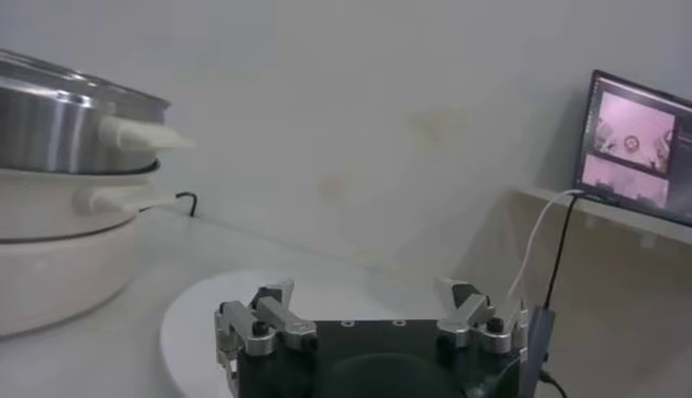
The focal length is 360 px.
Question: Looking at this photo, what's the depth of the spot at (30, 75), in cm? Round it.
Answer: 25 centimeters

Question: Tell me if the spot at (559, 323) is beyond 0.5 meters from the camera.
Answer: yes

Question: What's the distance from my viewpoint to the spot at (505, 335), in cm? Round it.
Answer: 14 centimeters

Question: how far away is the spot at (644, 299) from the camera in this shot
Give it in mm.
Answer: 690 millimeters

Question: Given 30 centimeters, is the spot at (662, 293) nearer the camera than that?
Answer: no

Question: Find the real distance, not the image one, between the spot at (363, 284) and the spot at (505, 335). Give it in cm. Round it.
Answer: 51 centimeters

